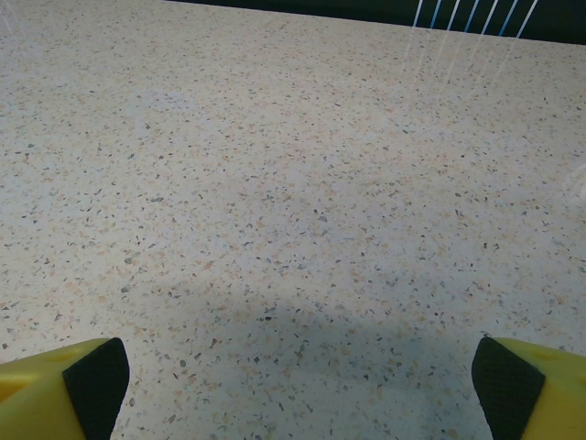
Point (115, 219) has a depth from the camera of 208 millimeters.
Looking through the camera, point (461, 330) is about 174 millimeters away.
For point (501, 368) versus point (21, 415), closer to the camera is point (21, 415).
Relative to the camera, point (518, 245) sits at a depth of 207 millimeters.
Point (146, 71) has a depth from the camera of 306 millimeters.
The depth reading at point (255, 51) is 334 millimeters.
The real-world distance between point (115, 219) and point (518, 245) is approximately 235 millimeters.
